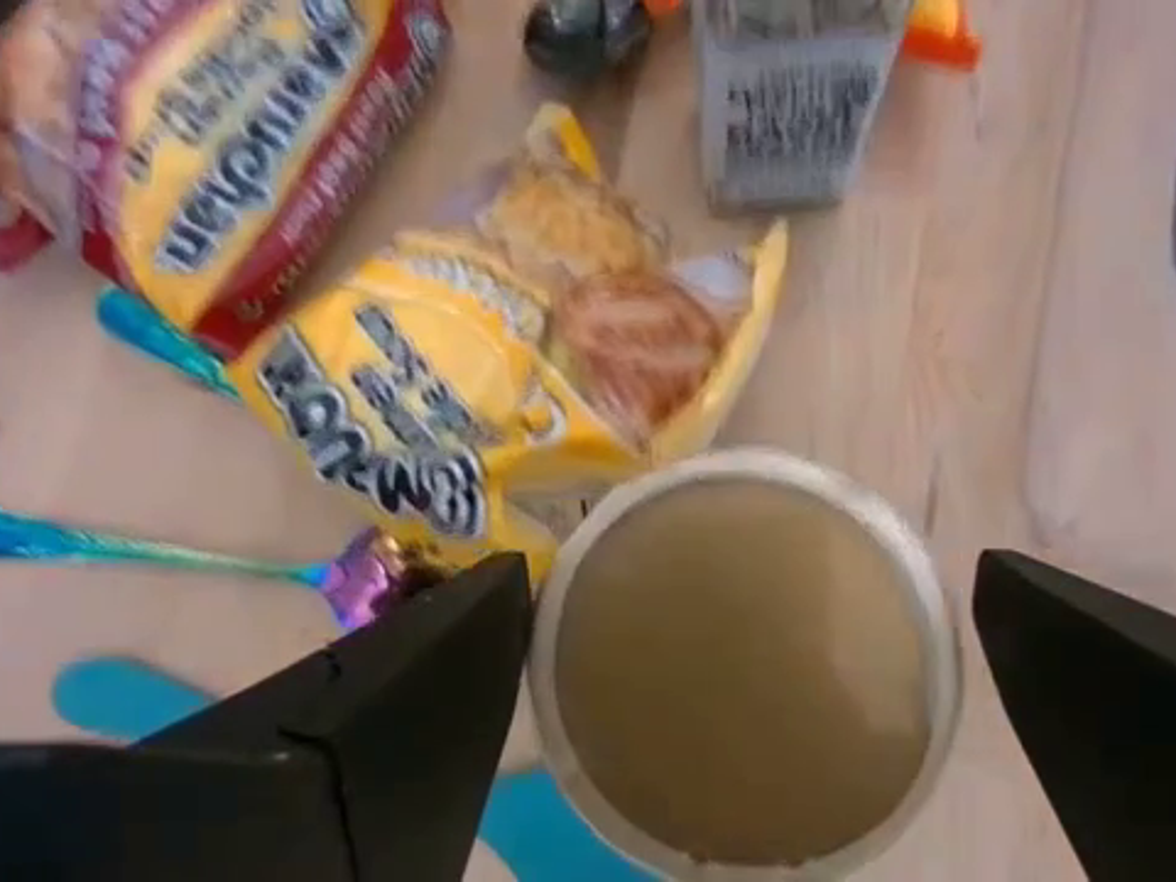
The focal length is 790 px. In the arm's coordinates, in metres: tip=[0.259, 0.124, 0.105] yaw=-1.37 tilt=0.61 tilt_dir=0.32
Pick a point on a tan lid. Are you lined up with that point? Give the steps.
Tan lid: at (741, 674)
Where the gripper would land, going straight down: (748, 579)
Offset right in the image ~ -0.001 m
Offset up in the image ~ -0.013 m
Image right, in the arm's axes = (cos(yaw), sin(yaw)) = (cos(-1.37), sin(-1.37)) = (0.199, -0.980)
Image up, in the arm's axes = (-sin(yaw), cos(yaw)) = (0.980, 0.199)
Move = offset right * image right + offset up * image up = -0.001 * (0.199, -0.980) + (-0.013) * (0.980, 0.199) = (-0.013, -0.002) m
New position = tip + move = (0.259, 0.124) + (-0.013, -0.002) = (0.246, 0.122) m
Distance to move = sqrt((-0.013)**2 + (-0.002)**2) = 0.013 m
Lined up (within 0.02 m)? 0.013 < 0.02, so yes
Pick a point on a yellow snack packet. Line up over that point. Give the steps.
Yellow snack packet: at (461, 390)
Where the gripper would land, going straight down: (748, 579)
Offset right in the image ~ -0.063 m
Offset up in the image ~ 0.046 m
Image right, in the arm's axes = (cos(yaw), sin(yaw)) = (cos(-1.37), sin(-1.37)) = (0.199, -0.980)
Image up, in the arm's axes = (-sin(yaw), cos(yaw)) = (0.980, 0.199)
Move = offset right * image right + offset up * image up = -0.063 * (0.199, -0.980) + 0.046 * (0.980, 0.199) = (0.033, 0.071) m
New position = tip + move = (0.259, 0.124) + (0.033, 0.071) = (0.292, 0.195) m
Distance to move = sqrt(0.033**2 + 0.071**2) = 0.078 m
Already lined up (within 0.02 m)? 0.078 >= 0.02, so no
